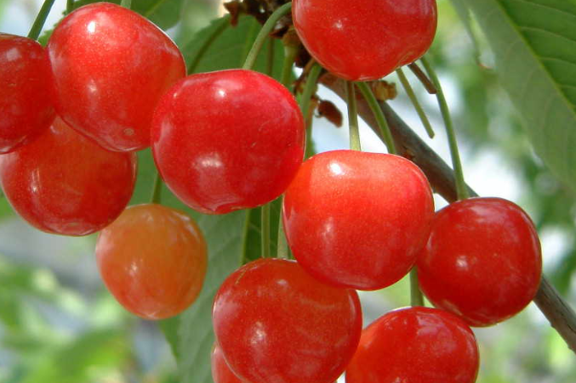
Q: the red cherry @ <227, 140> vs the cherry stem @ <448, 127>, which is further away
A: cherry stem
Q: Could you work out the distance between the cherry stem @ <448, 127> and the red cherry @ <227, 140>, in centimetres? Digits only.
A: 6.8
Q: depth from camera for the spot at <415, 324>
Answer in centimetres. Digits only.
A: 21.2
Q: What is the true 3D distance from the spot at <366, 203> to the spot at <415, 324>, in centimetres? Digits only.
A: 2.5
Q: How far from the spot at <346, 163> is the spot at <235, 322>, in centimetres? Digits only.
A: 2.9
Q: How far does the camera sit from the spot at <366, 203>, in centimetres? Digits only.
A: 19.9
